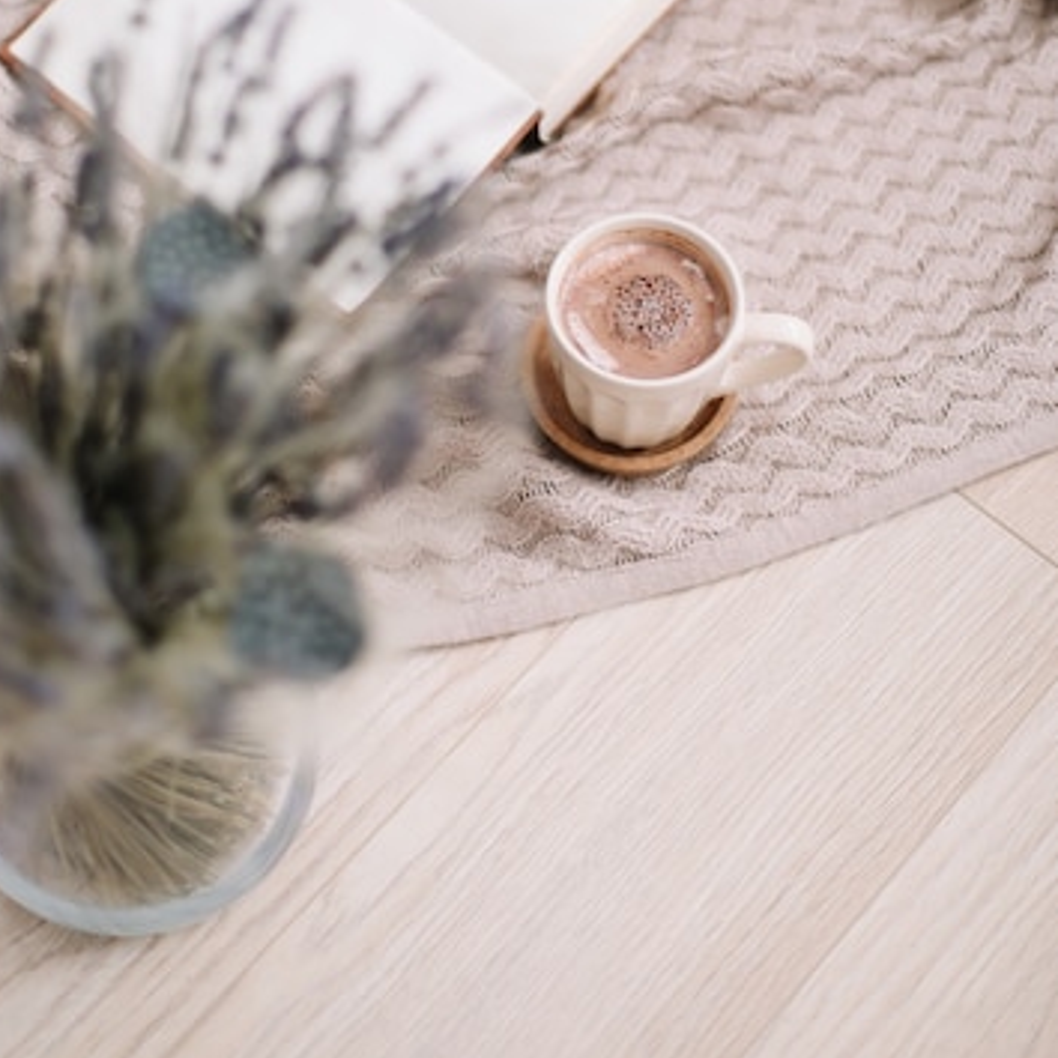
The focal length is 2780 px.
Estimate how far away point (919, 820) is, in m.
1.114
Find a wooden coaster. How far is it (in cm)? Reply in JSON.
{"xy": [593, 443], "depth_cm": 115.9}
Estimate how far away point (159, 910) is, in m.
1.065
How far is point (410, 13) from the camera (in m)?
1.200
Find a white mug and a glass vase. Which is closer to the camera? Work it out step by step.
White mug: at (659, 327), depth ≈ 111.2 cm
Glass vase: at (130, 823), depth ≈ 100.4 cm
Depths: 100.4 < 111.2
Answer: glass vase
